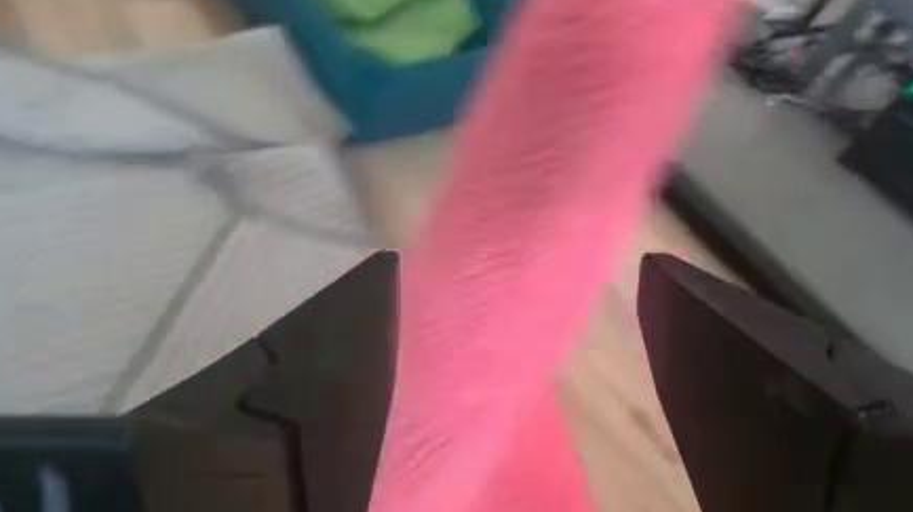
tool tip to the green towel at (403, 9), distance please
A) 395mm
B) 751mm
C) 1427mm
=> A)
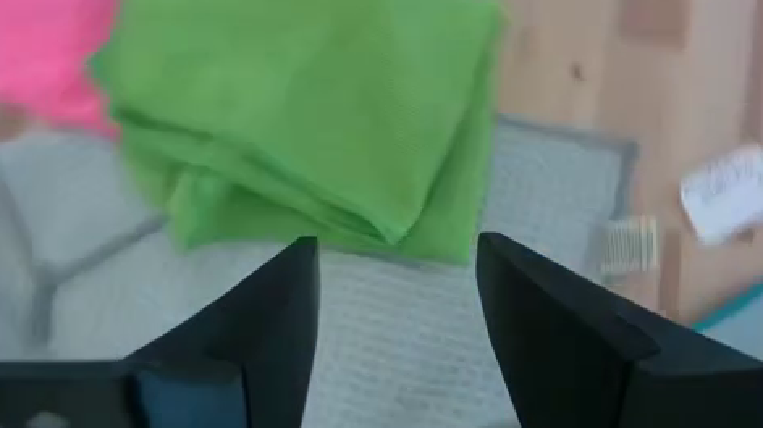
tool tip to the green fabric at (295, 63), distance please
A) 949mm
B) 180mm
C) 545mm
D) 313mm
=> B)
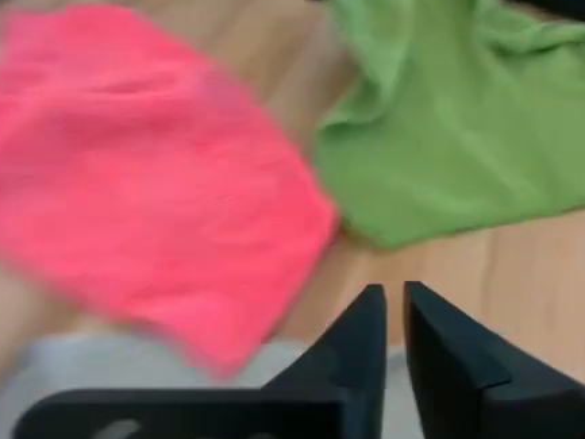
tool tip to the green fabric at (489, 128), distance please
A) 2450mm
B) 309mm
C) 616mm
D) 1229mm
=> B)
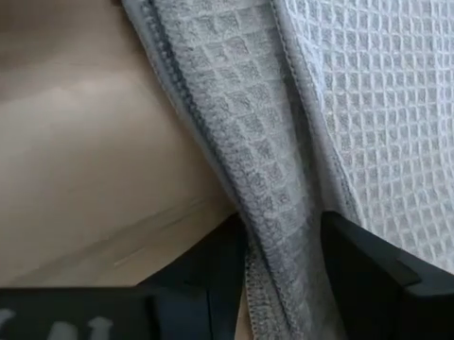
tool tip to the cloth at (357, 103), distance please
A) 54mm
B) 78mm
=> A)
